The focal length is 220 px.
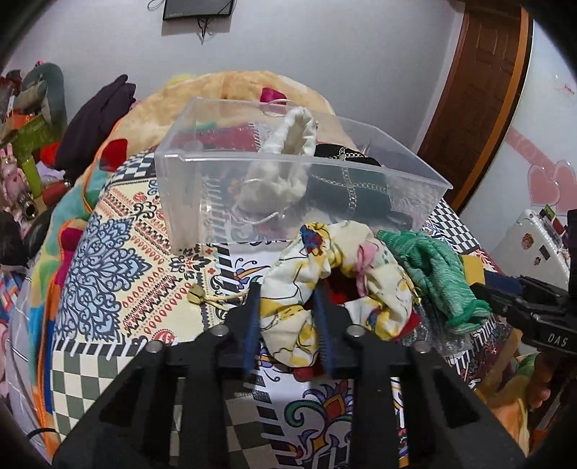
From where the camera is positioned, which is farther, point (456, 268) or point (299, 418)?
point (456, 268)

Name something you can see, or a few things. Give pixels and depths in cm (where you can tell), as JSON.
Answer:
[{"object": "clear rigid plastic bin", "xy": [202, 180]}, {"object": "floral cotton pouch", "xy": [324, 274], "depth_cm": 11.6}, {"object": "cream drawstring bag", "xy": [272, 187], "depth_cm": 13.2}]

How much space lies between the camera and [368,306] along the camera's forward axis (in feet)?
0.349

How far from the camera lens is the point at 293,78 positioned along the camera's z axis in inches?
47.99

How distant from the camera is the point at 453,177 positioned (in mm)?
1534

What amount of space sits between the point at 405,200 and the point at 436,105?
2.256 m

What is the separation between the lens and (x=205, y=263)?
0.481 feet

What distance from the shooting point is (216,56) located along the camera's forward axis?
966 mm

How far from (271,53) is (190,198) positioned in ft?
4.731

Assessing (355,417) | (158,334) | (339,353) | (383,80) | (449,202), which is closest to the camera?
(355,417)

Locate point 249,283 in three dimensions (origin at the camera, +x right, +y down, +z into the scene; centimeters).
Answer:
(-2.6, 3.3, 14.3)

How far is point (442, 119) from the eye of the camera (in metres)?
1.528

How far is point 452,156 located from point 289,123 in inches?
82.14

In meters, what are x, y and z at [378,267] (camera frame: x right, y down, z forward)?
(0.051, 0.019, 0.118)

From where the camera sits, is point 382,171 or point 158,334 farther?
point 382,171

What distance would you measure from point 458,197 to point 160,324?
1443 mm

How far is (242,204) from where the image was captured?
13.6 centimetres

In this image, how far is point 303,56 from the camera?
110.9cm
